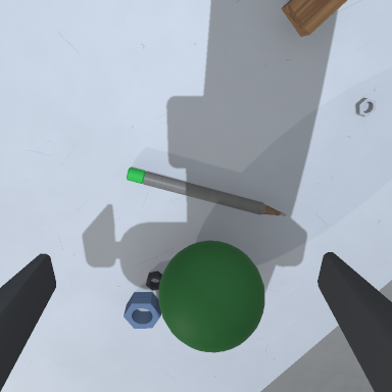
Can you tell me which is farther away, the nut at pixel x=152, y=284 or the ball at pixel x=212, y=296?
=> The nut.
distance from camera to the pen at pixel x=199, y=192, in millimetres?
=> 203mm.
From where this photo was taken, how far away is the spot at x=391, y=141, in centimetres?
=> 20.2cm.
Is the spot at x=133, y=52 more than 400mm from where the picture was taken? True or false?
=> False.
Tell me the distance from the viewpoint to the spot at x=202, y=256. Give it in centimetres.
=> 18.5cm.
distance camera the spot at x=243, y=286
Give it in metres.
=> 0.176m.
